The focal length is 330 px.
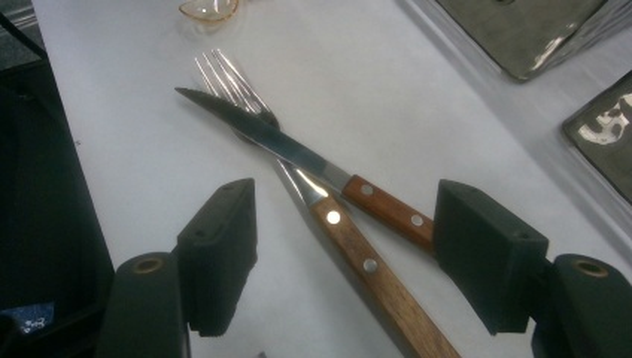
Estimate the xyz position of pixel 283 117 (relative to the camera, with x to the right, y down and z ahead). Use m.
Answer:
(-0.018, -0.035, 0.185)

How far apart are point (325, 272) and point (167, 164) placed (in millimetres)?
100

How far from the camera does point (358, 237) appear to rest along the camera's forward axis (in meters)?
0.147

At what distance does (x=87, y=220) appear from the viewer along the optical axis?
180 millimetres

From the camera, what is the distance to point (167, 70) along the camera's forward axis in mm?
194

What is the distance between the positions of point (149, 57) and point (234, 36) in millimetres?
53

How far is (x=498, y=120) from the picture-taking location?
0.188 m

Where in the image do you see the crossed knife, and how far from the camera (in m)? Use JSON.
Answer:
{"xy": [298, 160], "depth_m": 0.164}

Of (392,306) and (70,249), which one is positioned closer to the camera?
(392,306)

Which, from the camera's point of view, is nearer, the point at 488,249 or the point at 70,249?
the point at 488,249

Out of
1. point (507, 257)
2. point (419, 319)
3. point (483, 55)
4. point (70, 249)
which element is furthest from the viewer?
point (483, 55)

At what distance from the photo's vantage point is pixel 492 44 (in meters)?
0.195

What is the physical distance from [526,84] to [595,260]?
0.169 metres

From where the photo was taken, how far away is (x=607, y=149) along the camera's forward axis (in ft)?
0.537

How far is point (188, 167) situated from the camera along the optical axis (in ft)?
0.561

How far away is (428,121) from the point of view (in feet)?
0.610

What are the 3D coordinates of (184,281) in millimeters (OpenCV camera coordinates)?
(-28, 22, 69)

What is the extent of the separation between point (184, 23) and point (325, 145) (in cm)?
12.7
